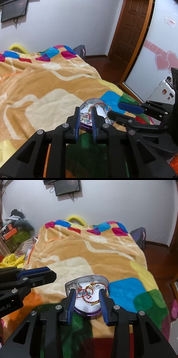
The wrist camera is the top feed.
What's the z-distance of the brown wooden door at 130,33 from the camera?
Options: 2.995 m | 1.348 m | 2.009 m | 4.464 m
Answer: 1.348 m
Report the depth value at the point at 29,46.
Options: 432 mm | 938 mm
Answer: 938 mm
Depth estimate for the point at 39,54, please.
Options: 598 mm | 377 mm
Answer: 598 mm
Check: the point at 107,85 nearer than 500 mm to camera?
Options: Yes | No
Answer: Yes
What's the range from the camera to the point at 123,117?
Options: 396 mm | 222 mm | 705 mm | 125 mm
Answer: 125 mm
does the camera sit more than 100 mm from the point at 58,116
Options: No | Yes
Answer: Yes
